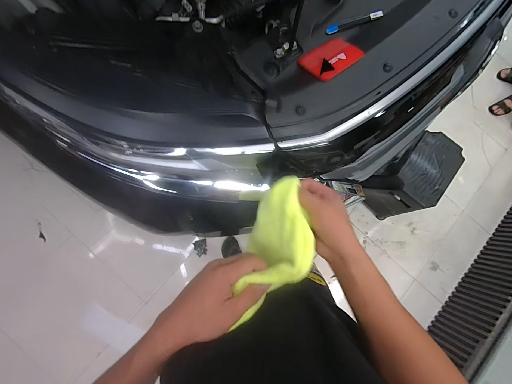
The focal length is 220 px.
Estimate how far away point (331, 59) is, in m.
0.403
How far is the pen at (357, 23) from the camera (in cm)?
44.0
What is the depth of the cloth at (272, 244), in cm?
32.7
